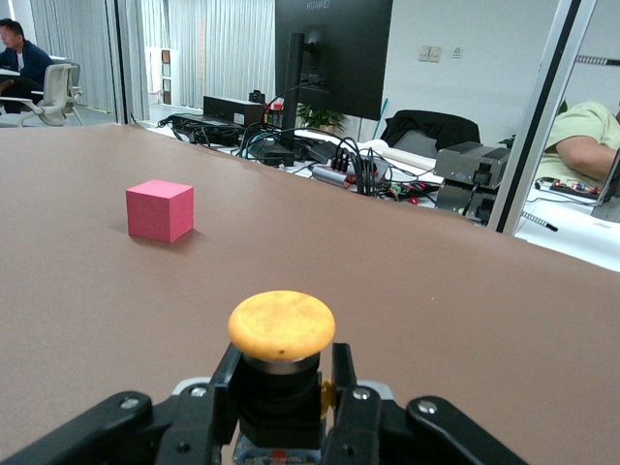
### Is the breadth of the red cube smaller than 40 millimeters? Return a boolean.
false

